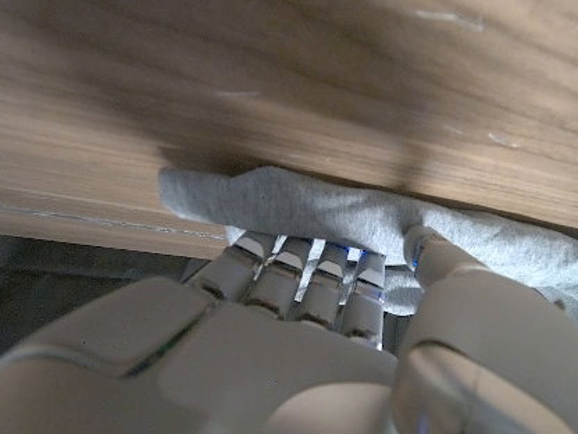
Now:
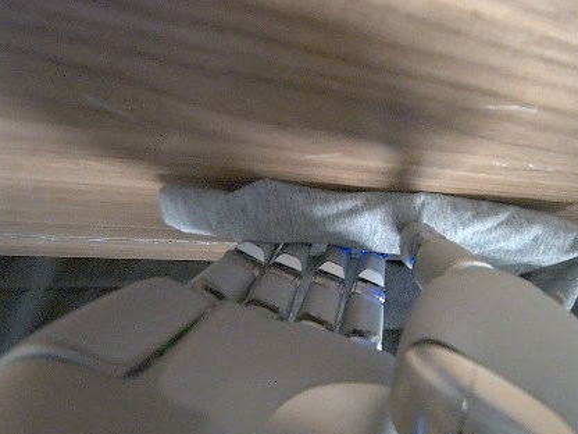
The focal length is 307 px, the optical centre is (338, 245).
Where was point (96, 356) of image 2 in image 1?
on the gripper
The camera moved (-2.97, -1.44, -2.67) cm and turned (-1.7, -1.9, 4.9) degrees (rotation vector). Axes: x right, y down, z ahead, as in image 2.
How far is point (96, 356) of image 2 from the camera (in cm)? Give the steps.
Same point in image 1: it moves with the camera, so can't triangulate
Depth by eye: about 5.7 cm
